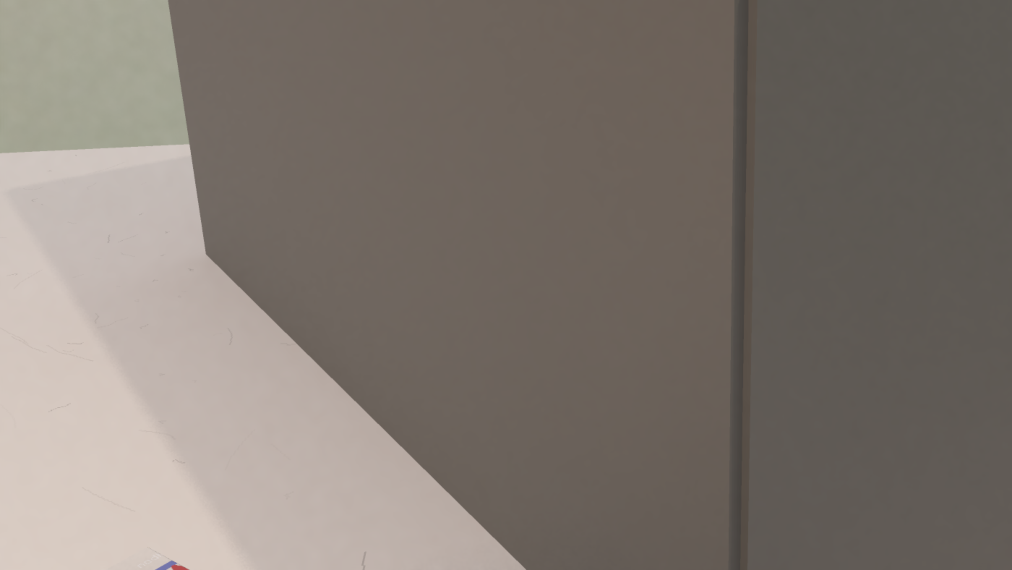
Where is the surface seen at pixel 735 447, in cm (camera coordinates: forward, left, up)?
(29.2, -5.2, -3.7)

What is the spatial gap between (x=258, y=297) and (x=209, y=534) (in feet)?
0.665

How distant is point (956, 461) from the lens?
0.328 m

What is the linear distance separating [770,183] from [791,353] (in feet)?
0.136

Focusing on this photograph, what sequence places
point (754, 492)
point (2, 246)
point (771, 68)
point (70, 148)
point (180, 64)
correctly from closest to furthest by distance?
point (771, 68), point (754, 492), point (180, 64), point (2, 246), point (70, 148)

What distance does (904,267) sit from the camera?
297 mm

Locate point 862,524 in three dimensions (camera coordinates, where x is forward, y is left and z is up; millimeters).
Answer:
(317, -87, -59)

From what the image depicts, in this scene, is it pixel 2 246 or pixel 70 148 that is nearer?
pixel 2 246

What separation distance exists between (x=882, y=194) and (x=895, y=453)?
0.069m

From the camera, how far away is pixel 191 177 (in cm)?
84.1

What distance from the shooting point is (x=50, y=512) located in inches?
18.02

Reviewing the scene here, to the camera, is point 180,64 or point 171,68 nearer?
point 180,64

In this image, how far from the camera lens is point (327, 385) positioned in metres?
0.541

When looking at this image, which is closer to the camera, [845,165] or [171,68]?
[845,165]

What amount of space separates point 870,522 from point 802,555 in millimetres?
22

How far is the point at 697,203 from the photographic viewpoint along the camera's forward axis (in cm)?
28.1

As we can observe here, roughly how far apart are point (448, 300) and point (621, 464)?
0.332ft

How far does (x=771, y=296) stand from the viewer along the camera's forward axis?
11.00 inches

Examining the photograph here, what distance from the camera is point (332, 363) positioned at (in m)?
0.542

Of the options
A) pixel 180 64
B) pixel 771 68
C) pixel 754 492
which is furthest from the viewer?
pixel 180 64

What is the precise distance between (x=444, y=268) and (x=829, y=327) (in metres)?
0.154

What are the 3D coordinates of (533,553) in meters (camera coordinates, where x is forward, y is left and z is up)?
(0.401, -0.009, -0.083)

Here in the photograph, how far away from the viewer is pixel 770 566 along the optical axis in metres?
0.306
